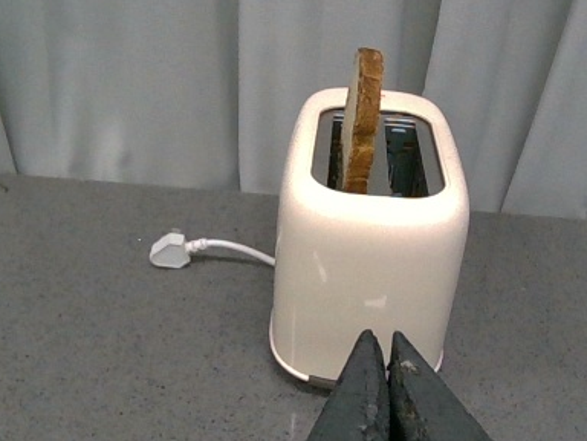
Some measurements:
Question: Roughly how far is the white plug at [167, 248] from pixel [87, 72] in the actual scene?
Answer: ~0.236 metres

